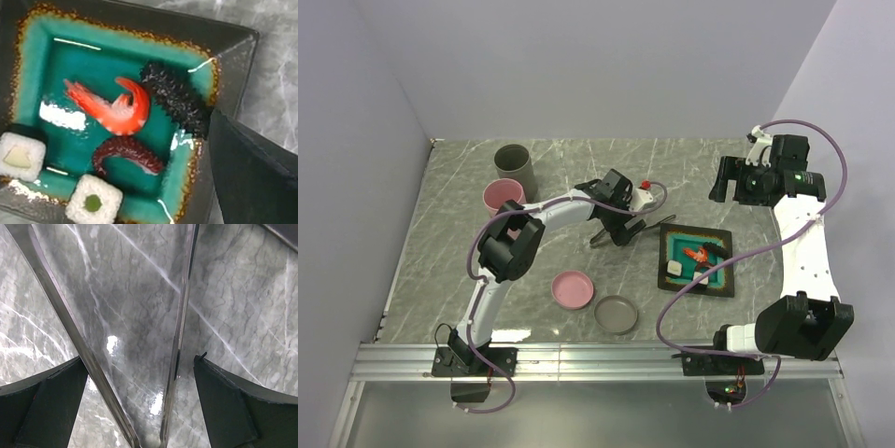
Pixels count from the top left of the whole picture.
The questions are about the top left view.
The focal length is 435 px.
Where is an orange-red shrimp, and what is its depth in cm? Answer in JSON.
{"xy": [112, 105], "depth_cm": 36.1}
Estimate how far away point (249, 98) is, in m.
0.36
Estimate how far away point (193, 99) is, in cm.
33.4
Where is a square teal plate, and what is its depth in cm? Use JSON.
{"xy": [26, 53], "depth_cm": 37.5}
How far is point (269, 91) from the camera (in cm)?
35.1
